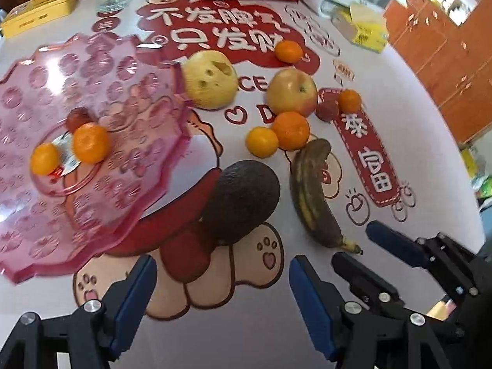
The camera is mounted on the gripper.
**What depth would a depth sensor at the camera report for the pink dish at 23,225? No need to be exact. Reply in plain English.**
In this image, the depth of the pink dish at 23,225 is roughly 165 millimeters.

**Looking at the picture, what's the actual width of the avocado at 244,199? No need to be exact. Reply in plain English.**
Measured across, the avocado at 244,199 comes to 54 millimeters.

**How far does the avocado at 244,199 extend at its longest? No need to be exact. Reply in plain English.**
The estimate for the length of the avocado at 244,199 is 77 millimeters.

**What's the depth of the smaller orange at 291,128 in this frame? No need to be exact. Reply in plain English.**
The smaller orange at 291,128 sits 244 millimeters from the camera.

